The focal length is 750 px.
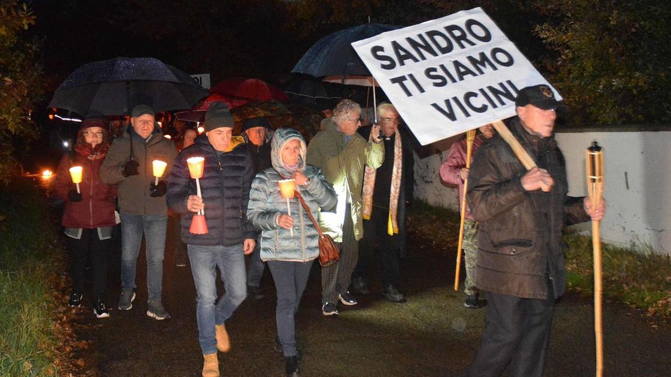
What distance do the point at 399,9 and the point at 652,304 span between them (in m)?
13.1

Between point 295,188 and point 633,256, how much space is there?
489 cm

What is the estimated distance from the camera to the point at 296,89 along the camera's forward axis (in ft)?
45.4

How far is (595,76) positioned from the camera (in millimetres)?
10797

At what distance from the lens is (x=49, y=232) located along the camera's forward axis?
12711 millimetres

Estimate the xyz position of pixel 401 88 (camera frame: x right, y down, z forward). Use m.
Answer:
(0.40, -0.60, 4.54)

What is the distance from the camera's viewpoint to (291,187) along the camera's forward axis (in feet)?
17.3

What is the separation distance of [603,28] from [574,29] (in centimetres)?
40

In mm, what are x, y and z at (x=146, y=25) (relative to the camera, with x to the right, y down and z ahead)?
(-6497, -5611, 25781)

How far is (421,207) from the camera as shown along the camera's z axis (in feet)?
47.5

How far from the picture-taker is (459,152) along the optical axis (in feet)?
24.1

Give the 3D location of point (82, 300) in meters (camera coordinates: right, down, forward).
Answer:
(-2.66, 1.18, 7.89)

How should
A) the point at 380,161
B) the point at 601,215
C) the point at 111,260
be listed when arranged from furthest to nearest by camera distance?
1. the point at 111,260
2. the point at 380,161
3. the point at 601,215

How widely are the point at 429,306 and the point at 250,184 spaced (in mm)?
2655

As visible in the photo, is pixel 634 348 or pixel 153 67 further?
pixel 153 67

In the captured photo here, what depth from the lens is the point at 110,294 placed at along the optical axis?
8.41 m

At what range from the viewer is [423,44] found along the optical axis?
485 centimetres

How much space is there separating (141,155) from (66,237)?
6.31m

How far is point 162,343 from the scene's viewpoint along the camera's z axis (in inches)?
258

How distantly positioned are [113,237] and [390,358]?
27.1ft

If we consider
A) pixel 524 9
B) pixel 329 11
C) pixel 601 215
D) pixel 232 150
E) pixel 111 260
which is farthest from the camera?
pixel 329 11

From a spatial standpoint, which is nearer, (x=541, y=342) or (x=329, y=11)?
(x=541, y=342)

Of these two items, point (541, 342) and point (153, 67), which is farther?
point (153, 67)
